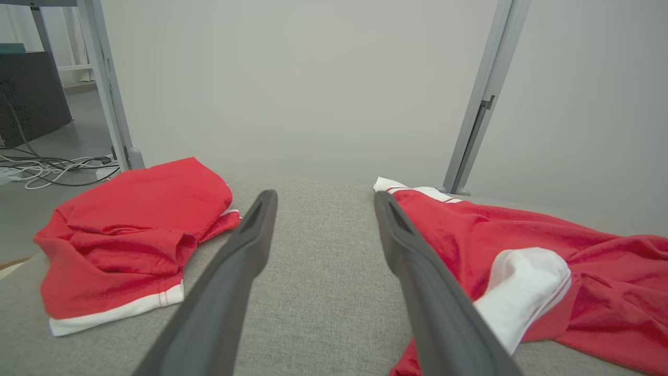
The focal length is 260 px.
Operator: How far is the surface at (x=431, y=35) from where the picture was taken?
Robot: around 566 millimetres
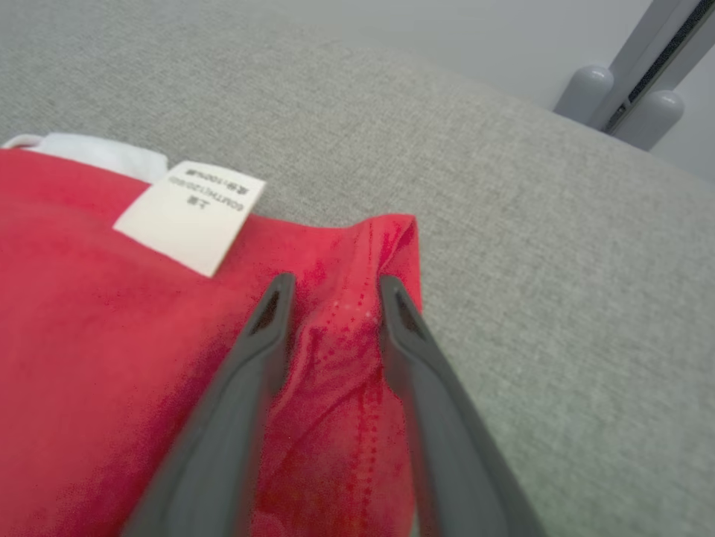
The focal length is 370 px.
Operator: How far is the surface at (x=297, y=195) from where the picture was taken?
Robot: around 127 millimetres
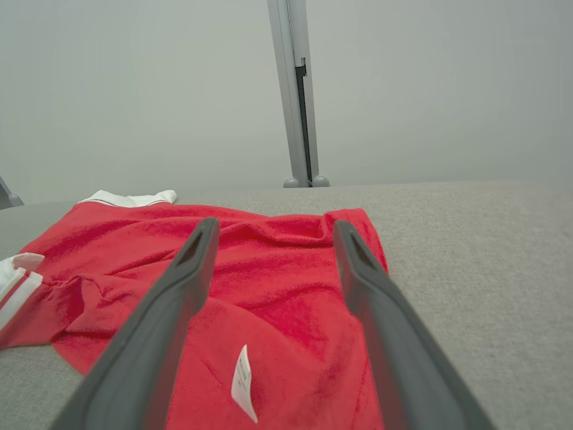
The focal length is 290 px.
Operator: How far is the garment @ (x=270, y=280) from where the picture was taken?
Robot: around 212 millimetres
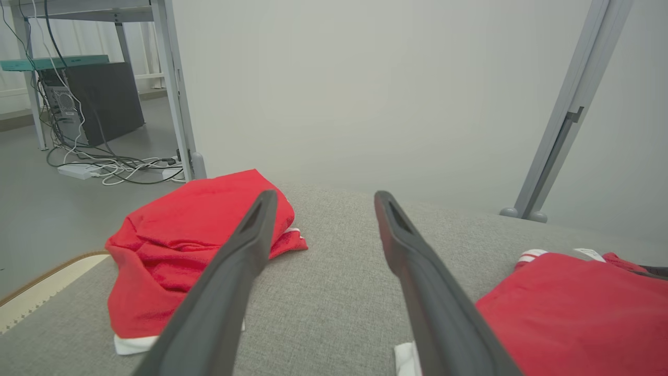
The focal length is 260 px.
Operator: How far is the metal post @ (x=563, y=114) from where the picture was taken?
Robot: around 527 millimetres
